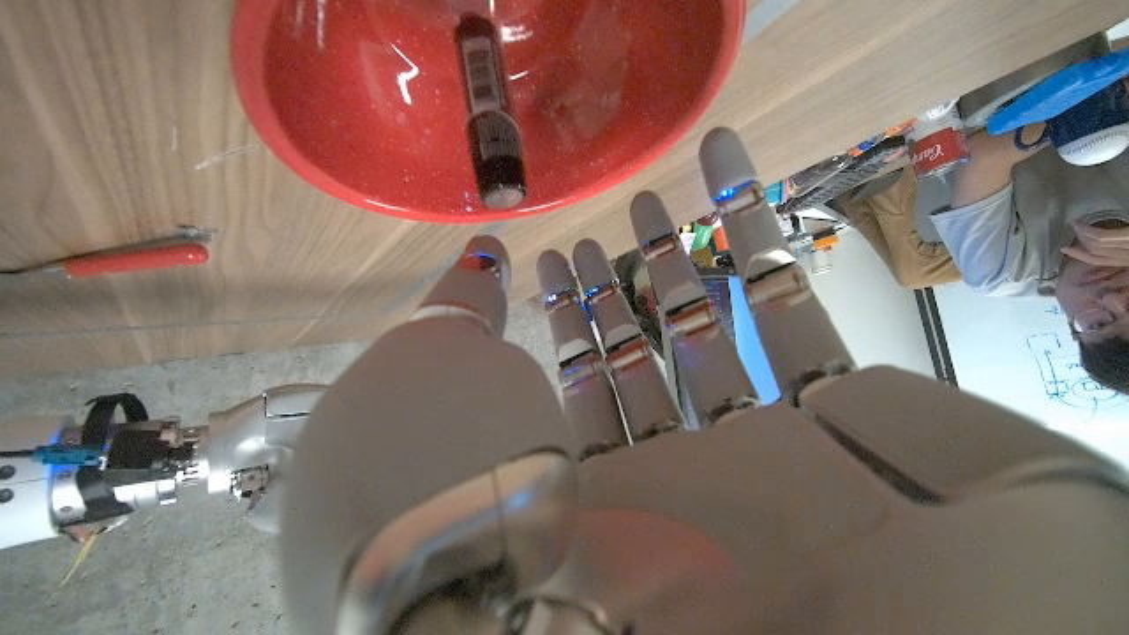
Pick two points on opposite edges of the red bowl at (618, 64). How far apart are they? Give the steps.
Real span ≈ 15.8 cm
Edges: (246, 111), (702, 111)
Span in the image = 702 - 246 = 456 px
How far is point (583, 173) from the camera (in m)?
0.207
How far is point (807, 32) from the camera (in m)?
0.213
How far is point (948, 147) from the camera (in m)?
0.592
